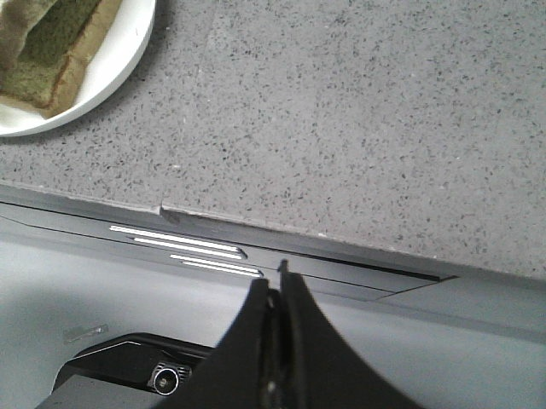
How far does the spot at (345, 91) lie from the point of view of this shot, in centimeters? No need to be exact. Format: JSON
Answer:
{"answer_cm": 26}
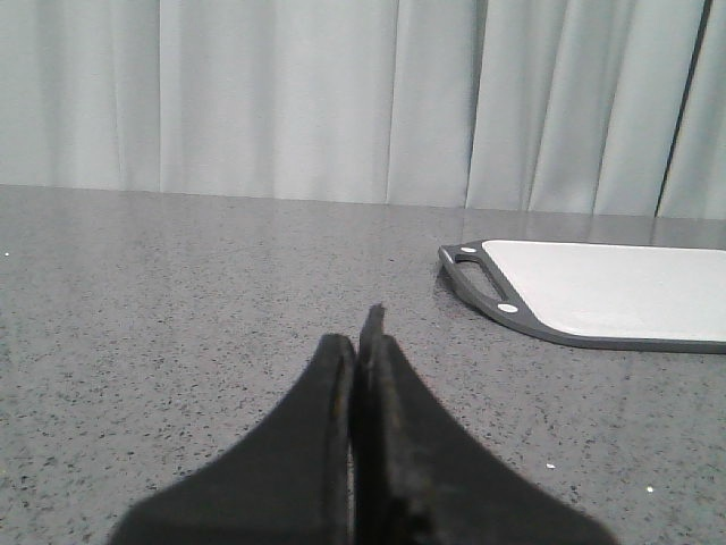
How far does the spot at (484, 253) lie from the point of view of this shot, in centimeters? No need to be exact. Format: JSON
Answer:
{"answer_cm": 57}
